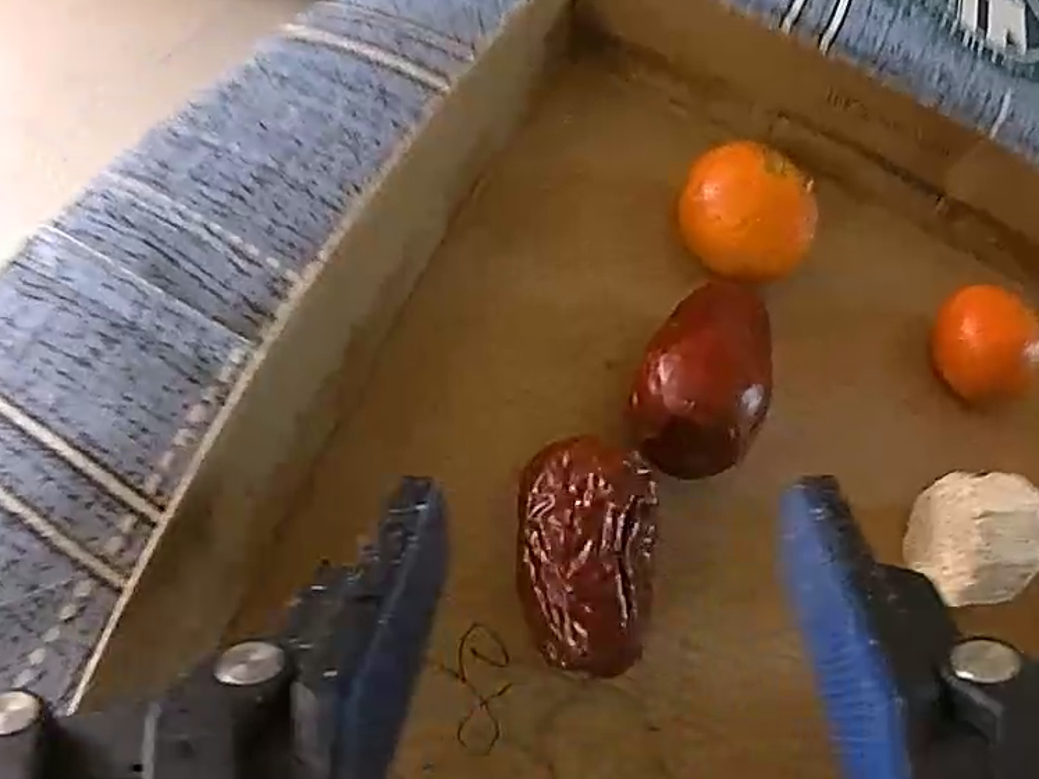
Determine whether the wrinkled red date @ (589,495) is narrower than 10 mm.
Nope
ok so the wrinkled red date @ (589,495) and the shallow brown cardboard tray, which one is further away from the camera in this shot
The shallow brown cardboard tray
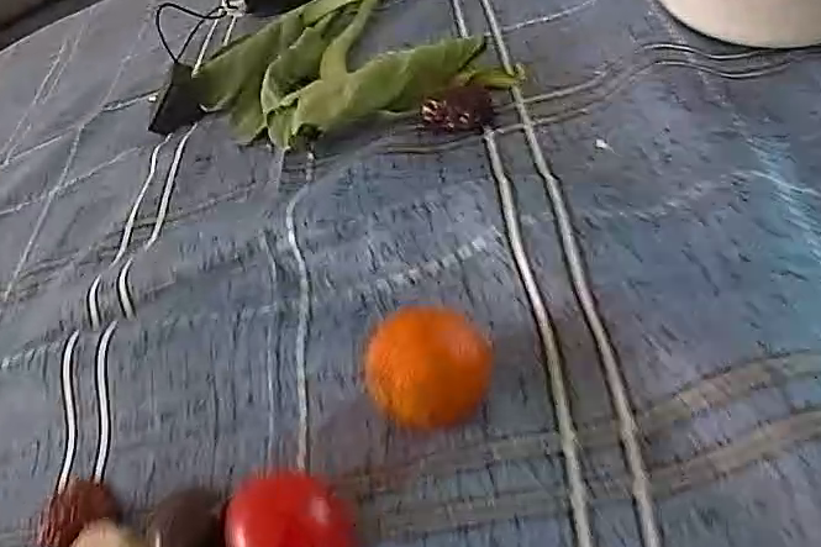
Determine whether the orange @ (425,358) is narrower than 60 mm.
Yep
